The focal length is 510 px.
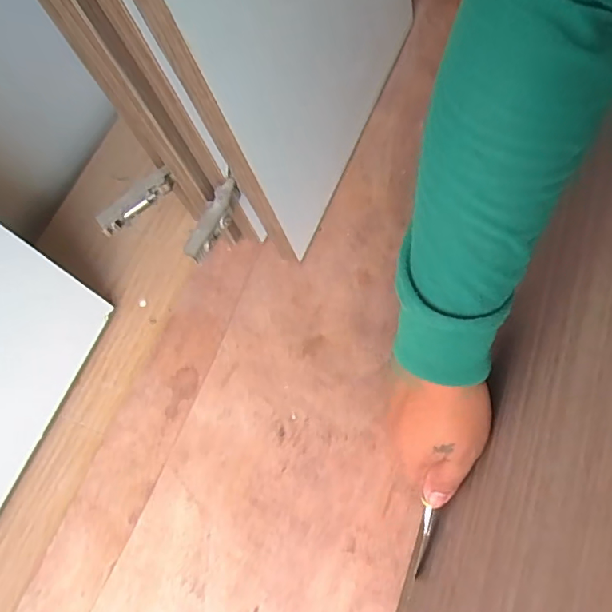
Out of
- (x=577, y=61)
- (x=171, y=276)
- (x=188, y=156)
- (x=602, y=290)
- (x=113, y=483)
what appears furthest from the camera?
(x=171, y=276)

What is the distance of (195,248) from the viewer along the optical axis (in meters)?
0.41

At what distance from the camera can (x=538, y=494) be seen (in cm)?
27.5

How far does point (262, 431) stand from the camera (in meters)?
0.47

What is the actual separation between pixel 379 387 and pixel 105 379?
266 mm

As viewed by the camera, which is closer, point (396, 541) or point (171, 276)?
point (396, 541)

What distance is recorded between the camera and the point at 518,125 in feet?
0.89

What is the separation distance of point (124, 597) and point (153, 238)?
33.7cm

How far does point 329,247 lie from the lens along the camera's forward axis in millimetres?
541

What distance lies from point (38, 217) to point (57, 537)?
0.41m

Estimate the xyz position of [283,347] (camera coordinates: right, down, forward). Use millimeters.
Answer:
(-22, 41, 500)

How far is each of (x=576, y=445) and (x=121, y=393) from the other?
0.39 m

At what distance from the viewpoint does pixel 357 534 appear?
0.45 m

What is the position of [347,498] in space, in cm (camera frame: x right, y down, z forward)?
(3.7, 17.1, 45.7)

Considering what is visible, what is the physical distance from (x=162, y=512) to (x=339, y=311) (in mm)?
246

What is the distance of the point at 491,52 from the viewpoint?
0.26 m

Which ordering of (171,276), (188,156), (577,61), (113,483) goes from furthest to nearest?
1. (171,276)
2. (113,483)
3. (188,156)
4. (577,61)

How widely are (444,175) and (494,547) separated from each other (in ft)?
0.73

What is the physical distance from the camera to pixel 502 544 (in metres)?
0.30

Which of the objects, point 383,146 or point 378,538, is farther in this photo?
point 383,146

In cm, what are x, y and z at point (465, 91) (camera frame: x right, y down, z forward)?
(8.5, -11.5, 27.5)

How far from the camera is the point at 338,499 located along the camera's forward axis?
457mm

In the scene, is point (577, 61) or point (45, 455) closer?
point (577, 61)
